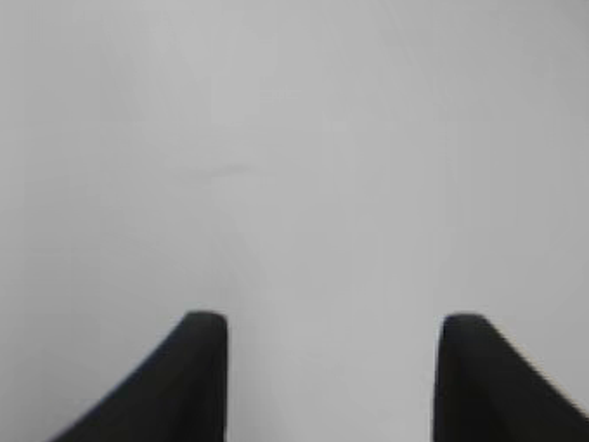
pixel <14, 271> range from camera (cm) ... 39.8
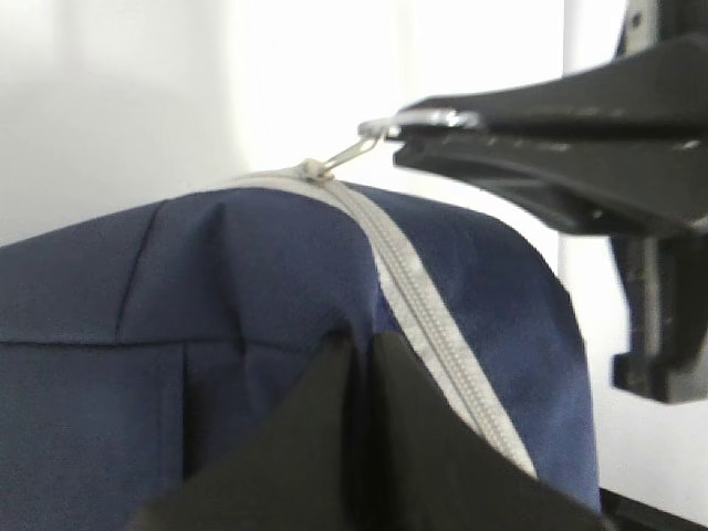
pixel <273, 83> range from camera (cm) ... 33.0
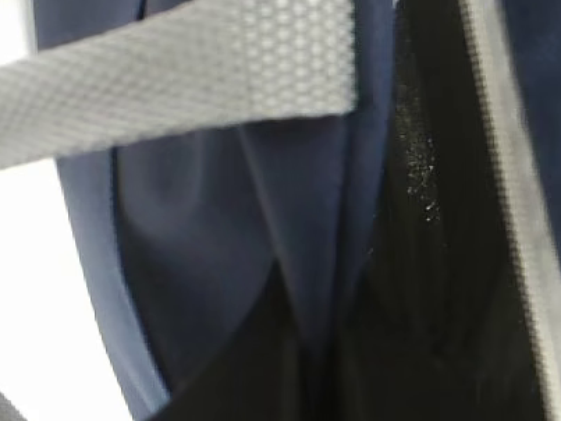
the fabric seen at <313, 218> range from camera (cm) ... 9.9
